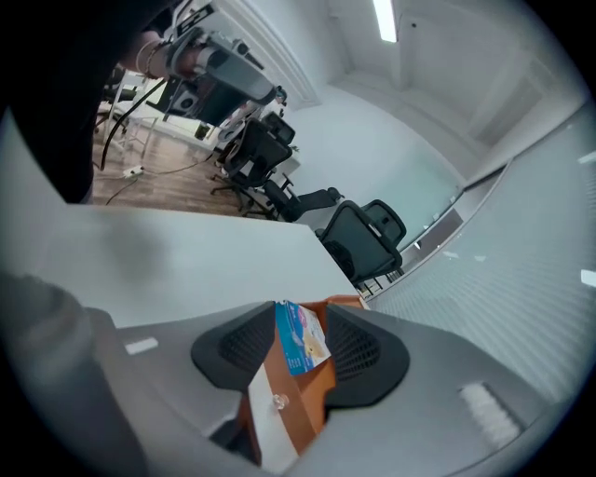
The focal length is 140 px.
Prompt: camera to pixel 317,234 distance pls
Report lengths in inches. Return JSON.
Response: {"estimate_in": 49.9}

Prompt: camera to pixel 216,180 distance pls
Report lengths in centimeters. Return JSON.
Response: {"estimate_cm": 177.7}

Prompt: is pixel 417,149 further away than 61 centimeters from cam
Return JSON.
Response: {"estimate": true}

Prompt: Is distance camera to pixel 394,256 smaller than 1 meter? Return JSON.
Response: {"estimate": true}

